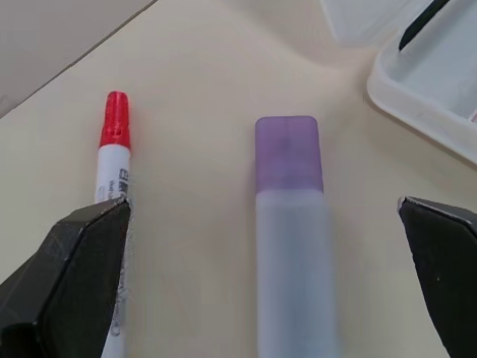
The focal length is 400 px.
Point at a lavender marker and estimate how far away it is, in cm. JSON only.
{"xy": [293, 260], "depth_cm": 14.1}
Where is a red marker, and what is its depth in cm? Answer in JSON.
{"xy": [113, 172], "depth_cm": 16.8}
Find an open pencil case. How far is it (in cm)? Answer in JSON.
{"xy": [458, 119], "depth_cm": 16.2}
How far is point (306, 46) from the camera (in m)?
0.205
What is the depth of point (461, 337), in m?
0.077
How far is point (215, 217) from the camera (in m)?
0.166
